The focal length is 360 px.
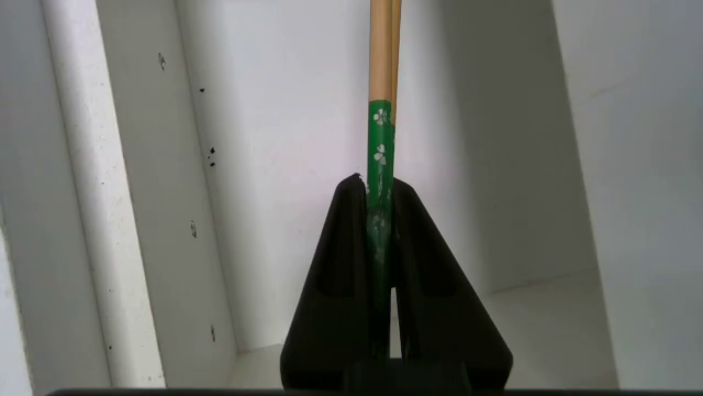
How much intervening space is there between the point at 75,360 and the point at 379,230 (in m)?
0.11

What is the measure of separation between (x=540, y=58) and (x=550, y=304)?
18.8 cm

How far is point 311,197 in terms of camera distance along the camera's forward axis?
0.869 feet

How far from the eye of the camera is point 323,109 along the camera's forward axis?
266 millimetres

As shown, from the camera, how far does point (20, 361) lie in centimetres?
9.6

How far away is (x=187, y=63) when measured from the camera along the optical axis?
26.3 cm

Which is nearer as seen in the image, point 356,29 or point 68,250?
point 68,250

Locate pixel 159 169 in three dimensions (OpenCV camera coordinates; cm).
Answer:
(-9.0, -1.5, 17.0)

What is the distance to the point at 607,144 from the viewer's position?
0.331ft

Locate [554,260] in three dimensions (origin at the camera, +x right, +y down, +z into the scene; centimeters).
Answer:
(16.4, 4.7, 27.9)

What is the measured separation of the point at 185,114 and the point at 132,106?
9.0cm

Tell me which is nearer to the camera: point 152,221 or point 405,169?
point 152,221

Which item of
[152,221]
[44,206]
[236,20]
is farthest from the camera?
[236,20]

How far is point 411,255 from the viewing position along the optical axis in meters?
0.09

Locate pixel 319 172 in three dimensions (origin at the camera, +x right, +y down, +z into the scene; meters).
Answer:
(-0.021, -0.021, 0.265)

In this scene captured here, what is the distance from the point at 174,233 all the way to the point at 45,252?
0.212 feet

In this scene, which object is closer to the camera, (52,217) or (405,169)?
(52,217)

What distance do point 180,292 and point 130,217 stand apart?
51 mm

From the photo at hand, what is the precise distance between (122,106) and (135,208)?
0.134ft

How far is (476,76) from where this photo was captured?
276mm

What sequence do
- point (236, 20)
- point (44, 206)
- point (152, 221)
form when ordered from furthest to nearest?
point (236, 20)
point (152, 221)
point (44, 206)

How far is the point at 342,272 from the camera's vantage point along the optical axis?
86 millimetres

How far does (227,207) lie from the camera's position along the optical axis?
26.5 centimetres
